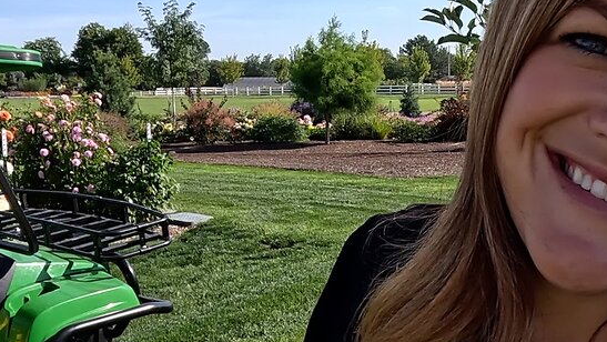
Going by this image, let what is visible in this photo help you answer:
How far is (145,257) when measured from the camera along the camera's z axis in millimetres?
7907

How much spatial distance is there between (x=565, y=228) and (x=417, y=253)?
37cm

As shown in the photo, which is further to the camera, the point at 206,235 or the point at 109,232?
the point at 206,235

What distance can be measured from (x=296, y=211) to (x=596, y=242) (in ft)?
29.2

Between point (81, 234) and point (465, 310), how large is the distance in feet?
9.65

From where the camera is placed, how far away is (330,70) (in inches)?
867

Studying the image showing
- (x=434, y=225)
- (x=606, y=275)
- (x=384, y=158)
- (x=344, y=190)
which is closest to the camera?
(x=606, y=275)

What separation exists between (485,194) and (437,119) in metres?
19.9

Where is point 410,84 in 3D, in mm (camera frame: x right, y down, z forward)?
(4423, -3522, 31543)

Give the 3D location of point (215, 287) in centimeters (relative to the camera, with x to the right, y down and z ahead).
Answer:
(-74, 101, 675)

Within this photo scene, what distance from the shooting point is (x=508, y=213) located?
1.25 metres

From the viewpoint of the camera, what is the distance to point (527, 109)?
1.09 meters

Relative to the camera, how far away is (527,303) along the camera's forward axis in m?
1.23

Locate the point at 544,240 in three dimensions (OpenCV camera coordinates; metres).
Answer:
(0.35, 0.10, 1.09)

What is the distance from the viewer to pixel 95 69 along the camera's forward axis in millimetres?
33883

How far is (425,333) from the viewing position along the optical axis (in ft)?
4.18

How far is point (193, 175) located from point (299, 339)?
9108mm

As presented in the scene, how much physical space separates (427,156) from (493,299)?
16016 millimetres

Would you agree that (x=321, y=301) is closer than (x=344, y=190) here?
Yes

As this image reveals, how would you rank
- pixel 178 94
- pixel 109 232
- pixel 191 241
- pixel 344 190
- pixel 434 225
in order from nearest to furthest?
pixel 434 225 → pixel 109 232 → pixel 191 241 → pixel 344 190 → pixel 178 94

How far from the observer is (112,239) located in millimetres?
3601

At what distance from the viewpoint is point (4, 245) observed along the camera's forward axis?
12.4 ft

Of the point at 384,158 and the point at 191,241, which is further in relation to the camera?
the point at 384,158
